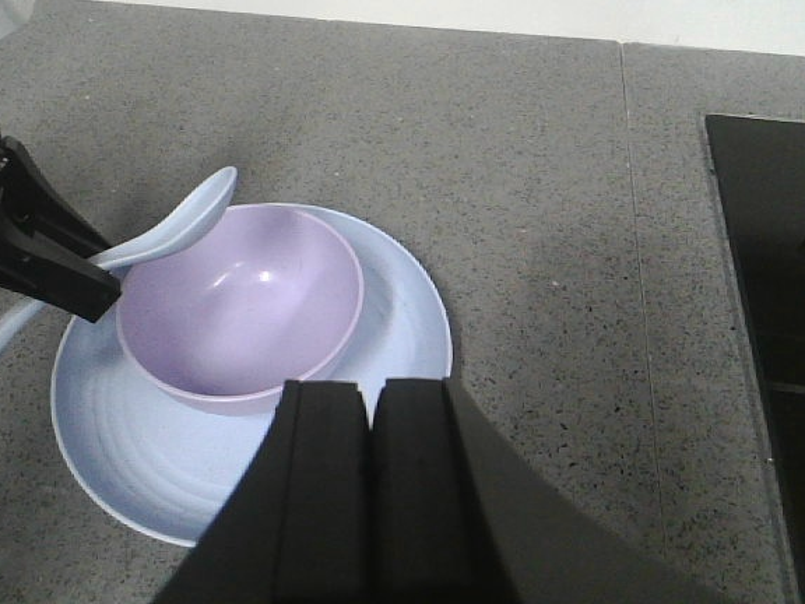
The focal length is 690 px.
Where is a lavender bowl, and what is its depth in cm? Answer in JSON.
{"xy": [253, 309], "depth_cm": 42.7}
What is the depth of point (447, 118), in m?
0.57
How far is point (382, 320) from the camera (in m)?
0.42
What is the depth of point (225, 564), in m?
0.07
